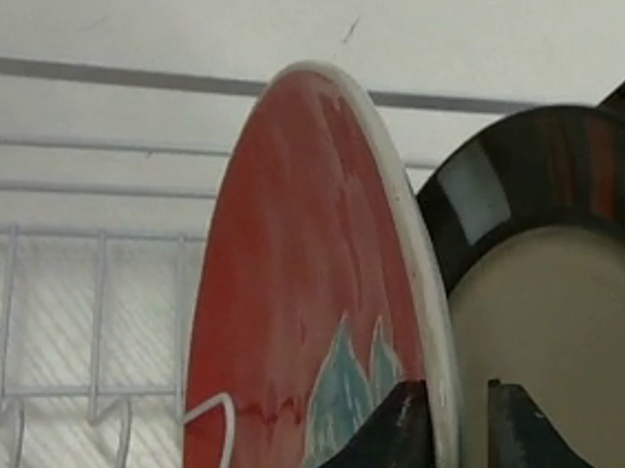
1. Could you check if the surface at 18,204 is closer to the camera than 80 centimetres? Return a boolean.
True
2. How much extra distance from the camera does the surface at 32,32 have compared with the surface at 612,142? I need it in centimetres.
18.6
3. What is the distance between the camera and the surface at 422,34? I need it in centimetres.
42.9
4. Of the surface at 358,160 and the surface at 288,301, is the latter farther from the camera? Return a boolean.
True
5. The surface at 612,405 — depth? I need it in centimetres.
21.4
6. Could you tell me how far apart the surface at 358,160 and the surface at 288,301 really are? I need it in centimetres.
6.3
